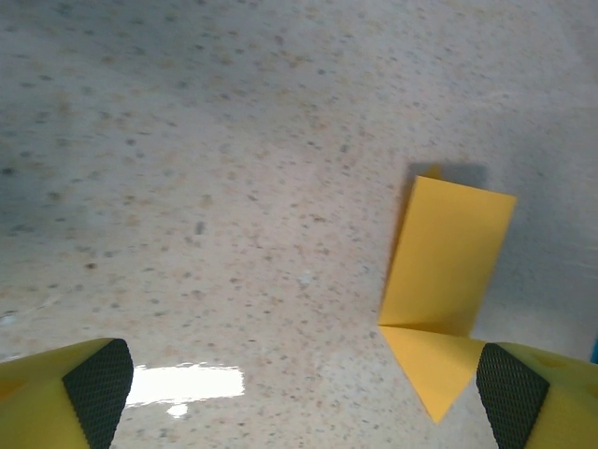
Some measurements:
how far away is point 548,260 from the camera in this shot approximately 15.6 in
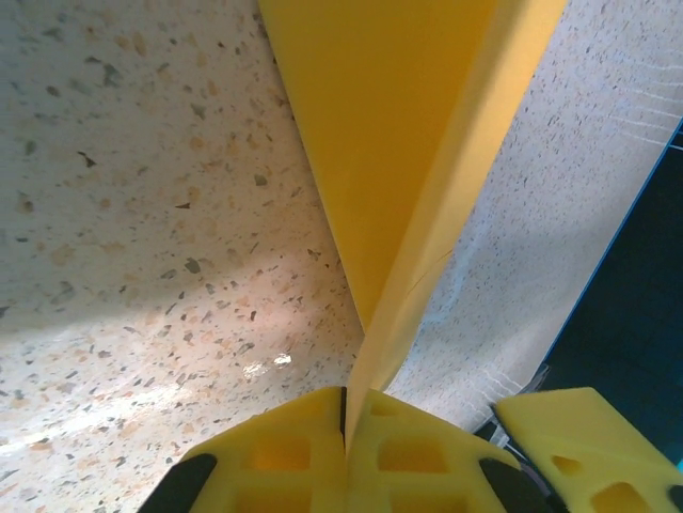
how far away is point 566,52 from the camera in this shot approximately 7.4 in
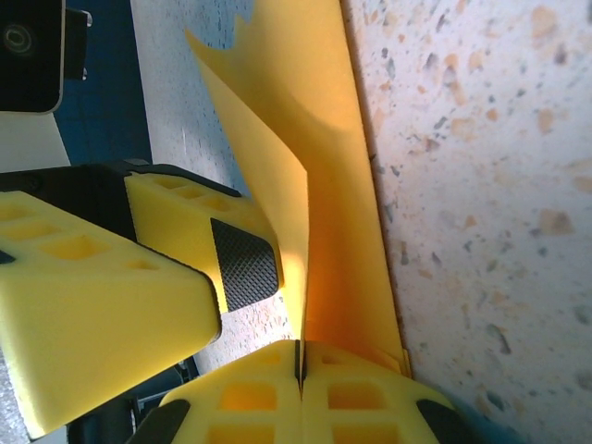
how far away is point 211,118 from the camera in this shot approximately 7.5 in
